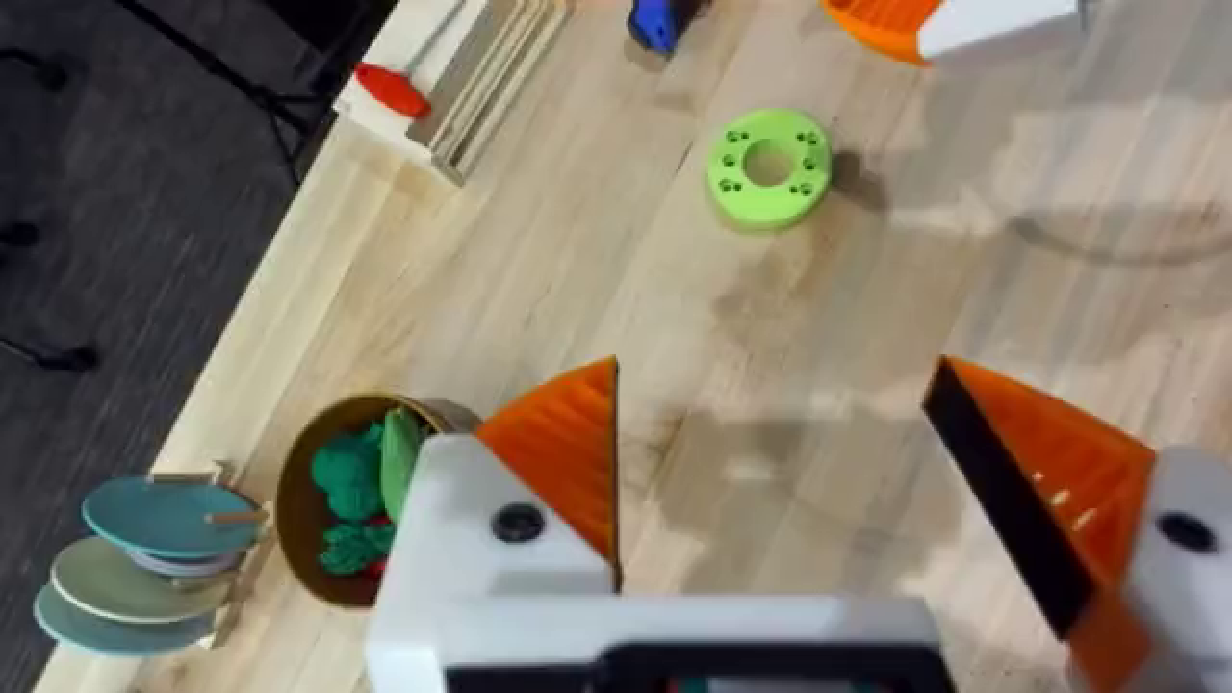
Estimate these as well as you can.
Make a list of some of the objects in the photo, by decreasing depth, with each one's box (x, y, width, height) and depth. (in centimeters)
1. black tripod: [0, 48, 67, 44], 201.6 cm
2. black tripod: [0, 221, 98, 151], 183.2 cm
3. black tripod: [114, 0, 213, 185], 155.9 cm
4. plate: [83, 477, 175, 81], 51.1 cm
5. plate: [125, 551, 116, 27], 50.9 cm
6. green ring: [706, 108, 126, 123], 50.5 cm
7. plate: [52, 537, 177, 87], 49.9 cm
8. brown bowl: [275, 395, 202, 213], 48.1 cm
9. plate: [35, 585, 179, 71], 47.2 cm
10. green toy vegetable: [318, 524, 79, 52], 46.4 cm
11. green toy vegetable: [312, 424, 71, 98], 46.0 cm
12. green toy vegetable: [379, 408, 43, 116], 45.4 cm

